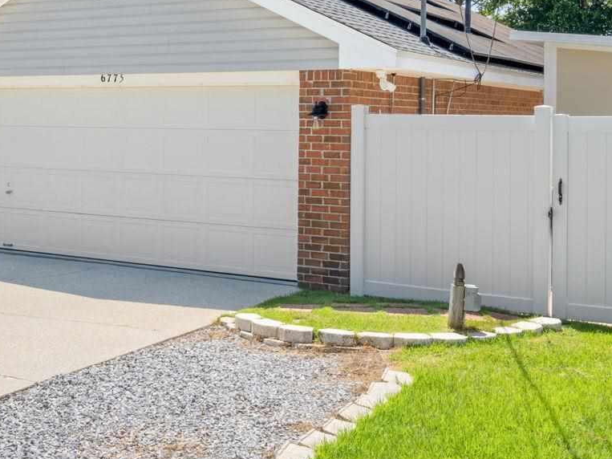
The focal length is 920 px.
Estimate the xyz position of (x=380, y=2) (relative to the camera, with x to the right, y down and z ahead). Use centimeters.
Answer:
(101, -316, 1290)

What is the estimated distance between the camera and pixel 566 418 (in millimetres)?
5831

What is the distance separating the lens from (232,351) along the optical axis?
24.4 feet

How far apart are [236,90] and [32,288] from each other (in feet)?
10.5

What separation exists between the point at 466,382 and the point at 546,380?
53 centimetres

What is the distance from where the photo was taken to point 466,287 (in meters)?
8.23

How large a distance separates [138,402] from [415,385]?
5.97 feet

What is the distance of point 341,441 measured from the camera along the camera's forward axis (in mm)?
5325

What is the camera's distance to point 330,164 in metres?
9.63

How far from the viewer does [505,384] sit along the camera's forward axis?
6.48 m

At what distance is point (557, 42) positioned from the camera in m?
13.3

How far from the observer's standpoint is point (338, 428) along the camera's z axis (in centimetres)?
562

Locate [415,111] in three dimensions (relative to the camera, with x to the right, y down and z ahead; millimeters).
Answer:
(1215, -1366, 10891)

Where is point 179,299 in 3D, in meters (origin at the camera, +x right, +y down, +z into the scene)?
(-1.31, 0.72, 9.48)

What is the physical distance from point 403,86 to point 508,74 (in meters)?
2.73

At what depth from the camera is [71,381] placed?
6469 mm
